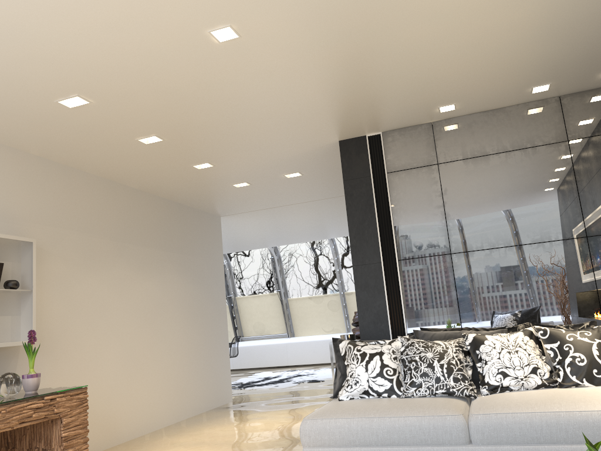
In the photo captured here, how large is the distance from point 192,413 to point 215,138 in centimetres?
387

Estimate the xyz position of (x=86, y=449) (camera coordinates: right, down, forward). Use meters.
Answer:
(-1.67, 1.75, 4.06)

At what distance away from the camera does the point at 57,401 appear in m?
3.86

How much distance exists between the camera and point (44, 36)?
3106 mm

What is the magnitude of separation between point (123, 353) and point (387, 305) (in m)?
2.99

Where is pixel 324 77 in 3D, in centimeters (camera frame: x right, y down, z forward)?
(19, -113, 397)

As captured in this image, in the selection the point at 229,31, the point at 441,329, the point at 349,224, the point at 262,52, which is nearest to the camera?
the point at 229,31

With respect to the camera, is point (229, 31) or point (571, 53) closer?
point (229, 31)

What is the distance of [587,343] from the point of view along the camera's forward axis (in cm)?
384

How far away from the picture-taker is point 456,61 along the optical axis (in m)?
3.90

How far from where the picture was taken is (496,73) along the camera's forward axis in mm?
4164

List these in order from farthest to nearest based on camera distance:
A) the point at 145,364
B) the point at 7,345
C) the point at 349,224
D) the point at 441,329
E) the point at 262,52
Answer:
the point at 145,364 > the point at 349,224 > the point at 441,329 > the point at 7,345 > the point at 262,52

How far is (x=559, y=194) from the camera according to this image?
463cm

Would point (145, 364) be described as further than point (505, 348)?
Yes

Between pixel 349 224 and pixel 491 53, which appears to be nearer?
pixel 491 53

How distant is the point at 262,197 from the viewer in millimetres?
7496

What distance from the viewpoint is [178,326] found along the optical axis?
22.6ft

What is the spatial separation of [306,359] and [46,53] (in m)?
10.8

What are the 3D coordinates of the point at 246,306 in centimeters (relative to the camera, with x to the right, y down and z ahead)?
(-144, 217, 1399)

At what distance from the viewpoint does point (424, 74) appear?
4.07 meters

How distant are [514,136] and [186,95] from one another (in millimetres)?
2982

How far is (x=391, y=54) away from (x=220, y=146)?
216 centimetres

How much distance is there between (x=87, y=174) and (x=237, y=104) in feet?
7.54
